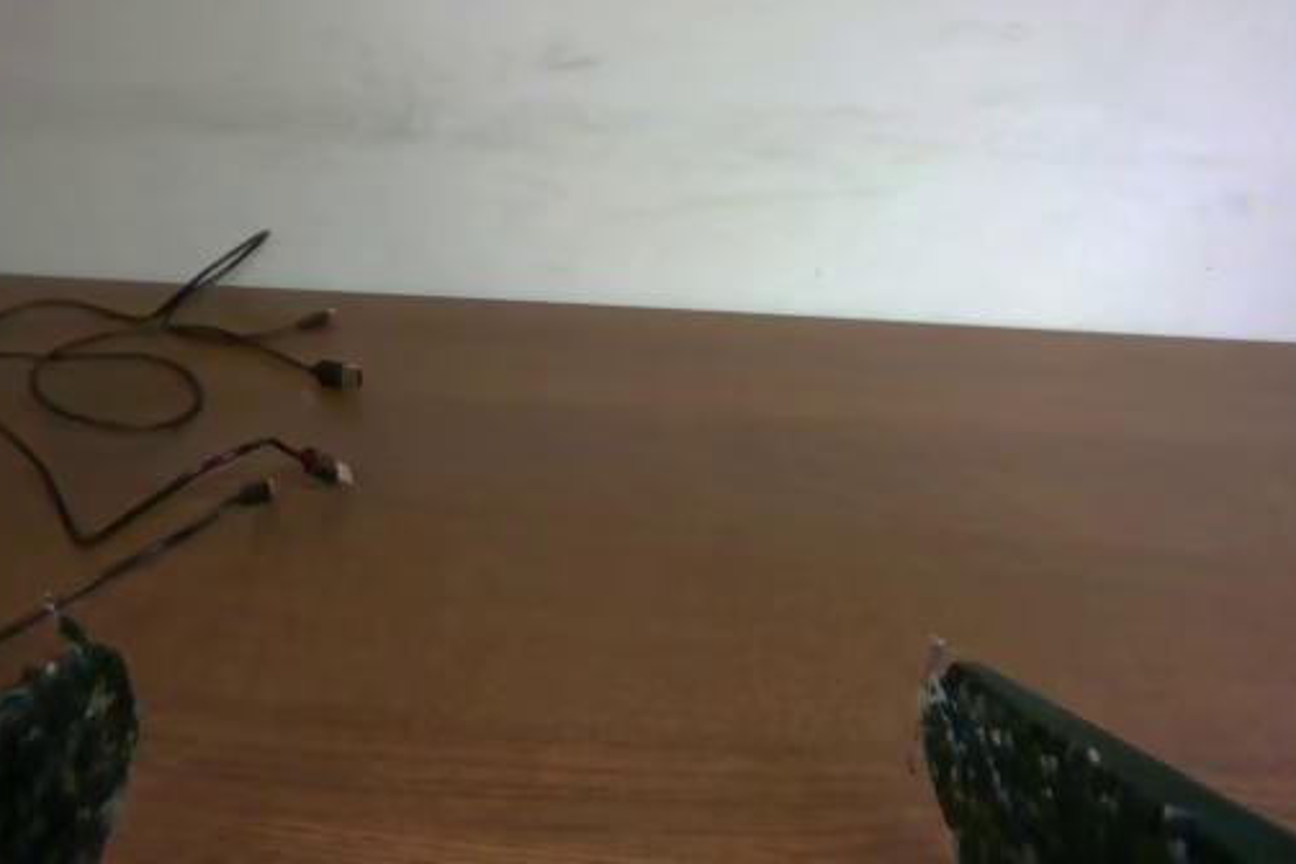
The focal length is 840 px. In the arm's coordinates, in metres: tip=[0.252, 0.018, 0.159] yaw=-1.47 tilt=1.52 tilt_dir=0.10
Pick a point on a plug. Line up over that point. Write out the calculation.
Plug: at (338, 374)
Where the gripper would land: below the image
Error right in the image ≈ -0.128 m
Error up in the image ≈ 0.386 m
Image right, in the arm's axes = (cos(yaw), sin(yaw)) = (cos(-1.47), sin(-1.47)) = (0.101, -0.995)
Image up, in the arm's axes = (-sin(yaw), cos(yaw)) = (0.995, 0.101)
Move = error right × image right + error up × image up = -0.128 × (0.101, -0.995) + 0.386 × (0.995, 0.101) = (0.371, 0.166) m
Target = tip + move = (0.252, 0.018) + (0.371, 0.166) = (0.623, 0.184) m
Distance to move = √(0.371² + 0.166²) = 0.406 m
Already lined up (within 0.02 m)? 0.406 ≥ 0.02, so no
